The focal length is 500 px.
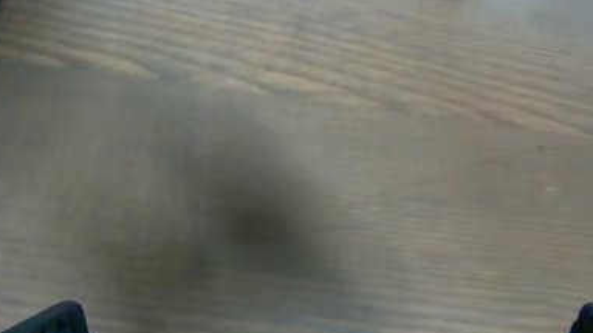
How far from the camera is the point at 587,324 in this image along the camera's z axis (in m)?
0.087

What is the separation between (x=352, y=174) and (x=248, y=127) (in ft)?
0.252

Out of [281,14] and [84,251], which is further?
[281,14]

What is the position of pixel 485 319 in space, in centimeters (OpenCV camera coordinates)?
(11.6, 9.4, 30.4)

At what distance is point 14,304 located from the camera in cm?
26.8

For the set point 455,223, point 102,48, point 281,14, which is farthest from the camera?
point 281,14

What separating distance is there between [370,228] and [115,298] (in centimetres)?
15.5

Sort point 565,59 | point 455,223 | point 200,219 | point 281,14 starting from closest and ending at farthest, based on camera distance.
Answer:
1. point 200,219
2. point 455,223
3. point 281,14
4. point 565,59

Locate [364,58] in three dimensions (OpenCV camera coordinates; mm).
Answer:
(54, -86, 394)

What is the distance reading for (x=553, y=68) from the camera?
1.404ft

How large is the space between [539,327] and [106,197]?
0.277 m

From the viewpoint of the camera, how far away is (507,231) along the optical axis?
33.8cm

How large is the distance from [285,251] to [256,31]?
0.582 feet

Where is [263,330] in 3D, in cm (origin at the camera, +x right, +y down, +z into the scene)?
(-1.7, 9.0, 28.1)

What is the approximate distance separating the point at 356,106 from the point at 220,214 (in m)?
0.131

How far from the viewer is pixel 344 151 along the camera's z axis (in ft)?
1.144

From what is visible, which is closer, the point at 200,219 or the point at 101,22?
the point at 200,219

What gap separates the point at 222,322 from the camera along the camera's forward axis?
0.280 metres

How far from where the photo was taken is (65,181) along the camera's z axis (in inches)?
11.98

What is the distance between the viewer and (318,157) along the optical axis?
1.122 ft

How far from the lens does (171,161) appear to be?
1.058ft

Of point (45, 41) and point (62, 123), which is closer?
point (62, 123)

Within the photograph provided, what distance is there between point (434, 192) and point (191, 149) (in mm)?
166
